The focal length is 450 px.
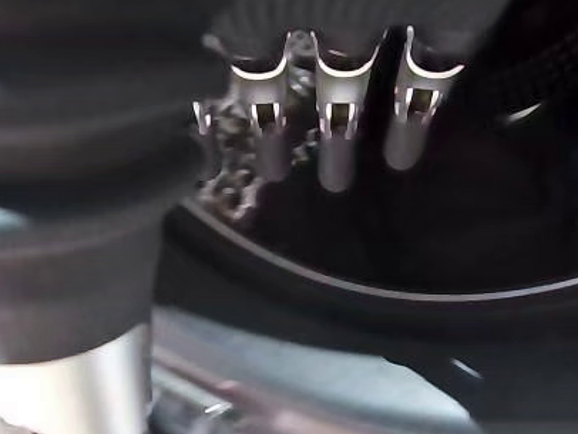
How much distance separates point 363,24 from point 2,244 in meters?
0.06

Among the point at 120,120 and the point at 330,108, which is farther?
the point at 330,108

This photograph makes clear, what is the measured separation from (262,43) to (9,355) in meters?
0.09

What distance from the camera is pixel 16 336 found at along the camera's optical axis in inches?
2.50

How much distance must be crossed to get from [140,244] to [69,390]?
30 millimetres

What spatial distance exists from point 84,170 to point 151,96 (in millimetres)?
12

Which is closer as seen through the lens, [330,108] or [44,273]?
[44,273]

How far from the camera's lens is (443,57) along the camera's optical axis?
0.379 feet

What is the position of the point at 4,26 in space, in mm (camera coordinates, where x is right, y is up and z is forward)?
(-27, 18, 46)

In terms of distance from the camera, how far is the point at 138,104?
55 millimetres

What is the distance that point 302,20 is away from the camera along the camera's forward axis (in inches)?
2.99

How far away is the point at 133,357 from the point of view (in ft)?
0.25

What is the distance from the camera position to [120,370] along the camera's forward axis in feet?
0.25

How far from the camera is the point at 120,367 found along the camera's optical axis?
0.08 meters

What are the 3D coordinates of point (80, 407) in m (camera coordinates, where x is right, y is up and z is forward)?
(-0.036, -0.033, 0.074)

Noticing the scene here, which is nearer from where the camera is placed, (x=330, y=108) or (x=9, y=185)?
(x=9, y=185)

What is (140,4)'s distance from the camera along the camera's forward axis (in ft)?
0.17

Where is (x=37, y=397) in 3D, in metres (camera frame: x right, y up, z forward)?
(-0.042, -0.030, 0.071)

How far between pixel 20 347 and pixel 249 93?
9.7 cm

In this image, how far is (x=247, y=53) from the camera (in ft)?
0.41

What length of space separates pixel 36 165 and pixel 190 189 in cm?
2.1
